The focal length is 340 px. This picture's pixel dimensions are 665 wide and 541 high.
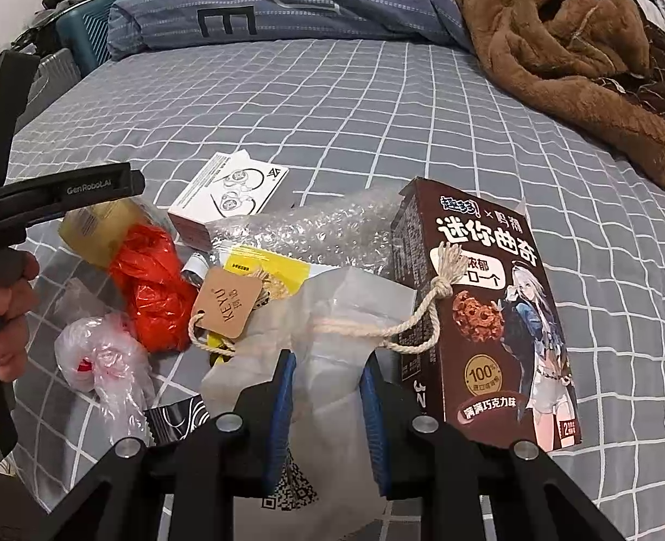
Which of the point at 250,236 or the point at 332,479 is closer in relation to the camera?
the point at 332,479

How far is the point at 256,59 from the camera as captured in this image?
21.77 inches

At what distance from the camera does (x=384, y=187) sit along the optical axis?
0.227 m

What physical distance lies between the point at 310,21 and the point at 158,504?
0.797m

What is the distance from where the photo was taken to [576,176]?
308mm

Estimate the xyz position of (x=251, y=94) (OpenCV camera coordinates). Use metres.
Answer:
(-0.118, -0.258, 0.433)

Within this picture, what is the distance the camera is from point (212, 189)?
0.234 meters

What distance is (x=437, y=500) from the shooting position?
51 mm

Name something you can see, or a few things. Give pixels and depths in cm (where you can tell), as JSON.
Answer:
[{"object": "cardboard tag", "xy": [225, 305], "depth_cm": 16.4}, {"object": "clear pinkish bag", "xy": [100, 354]}, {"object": "brown cookie box", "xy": [491, 316], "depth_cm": 14.3}, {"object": "white translucent drawstring bag", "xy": [322, 468], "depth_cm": 10.2}]

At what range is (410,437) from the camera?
72 mm

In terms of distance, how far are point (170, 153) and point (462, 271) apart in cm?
33.9

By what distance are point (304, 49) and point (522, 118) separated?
1.461ft

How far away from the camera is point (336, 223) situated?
208 mm

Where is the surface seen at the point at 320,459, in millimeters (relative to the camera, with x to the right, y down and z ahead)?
(-4, 66, 104)

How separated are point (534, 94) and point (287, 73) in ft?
1.340

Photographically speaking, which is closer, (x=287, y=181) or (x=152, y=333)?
(x=152, y=333)

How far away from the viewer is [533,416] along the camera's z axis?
0.119 meters

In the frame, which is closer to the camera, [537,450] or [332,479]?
[537,450]
